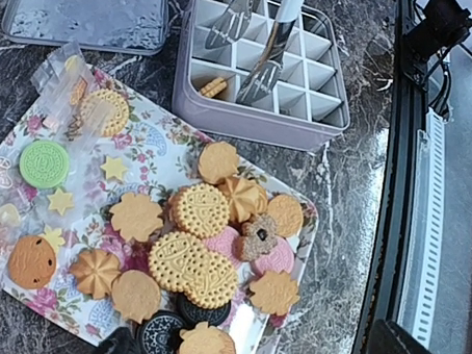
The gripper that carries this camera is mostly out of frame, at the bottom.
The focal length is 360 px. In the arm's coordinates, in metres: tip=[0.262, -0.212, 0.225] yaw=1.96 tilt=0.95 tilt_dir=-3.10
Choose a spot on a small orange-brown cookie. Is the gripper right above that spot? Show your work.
Small orange-brown cookie: pixel (208, 351)
Spot straight below the gripper: (150, 326)
Offset right in the picture: about 0.048 m
Offset up in the picture: about -0.018 m
Picture right, in the arm's axes = (cos(yaw), sin(yaw)) = (cos(1.96), sin(1.96)) = (-0.379, 0.925)
Picture up, in the arm's axes = (-sin(yaw), cos(yaw)) = (-0.925, -0.379)
Move = offset right * picture right + offset up * picture up = 0.048 * (-0.379, 0.925) + (-0.018) * (-0.925, -0.379) = (-0.002, 0.051) m
Target = tip + move = (0.262, -0.212) + (-0.002, 0.051) = (0.260, -0.161) m
Distance to move = sqrt((-0.002)^2 + 0.051^2) = 0.051 m
Lined up (within 0.02 m)? 0.051 >= 0.02, so no
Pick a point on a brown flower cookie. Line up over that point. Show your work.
Brown flower cookie: pixel (136, 219)
Spot straight below the gripper: (150, 326)
Offset right in the picture: about -0.015 m
Offset up in the picture: about 0.086 m
Picture right, in the arm's axes = (cos(yaw), sin(yaw)) = (cos(1.96), sin(1.96)) = (-0.379, 0.925)
Picture up, in the arm's axes = (-sin(yaw), cos(yaw)) = (-0.925, -0.379)
Move = offset right * picture right + offset up * picture up = -0.015 * (-0.379, 0.925) + 0.086 * (-0.925, -0.379) = (-0.074, -0.046) m
Target = tip + move = (0.262, -0.212) + (-0.074, -0.046) = (0.188, -0.258) m
Distance to move = sqrt((-0.074)^2 + (-0.046)^2) = 0.087 m
Lined up already (within 0.02 m)? 0.087 >= 0.02, so no
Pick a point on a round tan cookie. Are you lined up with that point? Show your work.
Round tan cookie: pixel (219, 159)
Spot straight below the gripper: (150, 326)
Offset right in the picture: about 0.055 m
Offset up in the picture: about 0.152 m
Picture right, in the arm's axes = (cos(yaw), sin(yaw)) = (cos(1.96), sin(1.96)) = (-0.379, 0.925)
Picture up, in the arm's axes = (-sin(yaw), cos(yaw)) = (-0.925, -0.379)
Move = offset right * picture right + offset up * picture up = 0.055 * (-0.379, 0.925) + 0.152 * (-0.925, -0.379) = (-0.161, -0.007) m
Target = tip + move = (0.262, -0.212) + (-0.161, -0.007) = (0.101, -0.219) m
Distance to move = sqrt((-0.161)^2 + (-0.007)^2) = 0.161 m
Lined up (within 0.02 m)? 0.161 >= 0.02, so no
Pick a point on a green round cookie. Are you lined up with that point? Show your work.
Green round cookie: pixel (44, 158)
Spot straight below the gripper: (150, 326)
Offset right in the picture: about -0.103 m
Offset up in the picture: about 0.128 m
Picture right, in the arm's axes = (cos(yaw), sin(yaw)) = (cos(1.96), sin(1.96)) = (-0.379, 0.925)
Picture up, in the arm's axes = (-sin(yaw), cos(yaw)) = (-0.925, -0.379)
Move = offset right * picture right + offset up * picture up = -0.103 * (-0.379, 0.925) + 0.128 * (-0.925, -0.379) = (-0.079, -0.144) m
Target = tip + move = (0.262, -0.212) + (-0.079, -0.144) = (0.183, -0.356) m
Distance to move = sqrt((-0.079)^2 + (-0.144)^2) = 0.164 m
Lined up (within 0.02 m)? 0.164 >= 0.02, so no
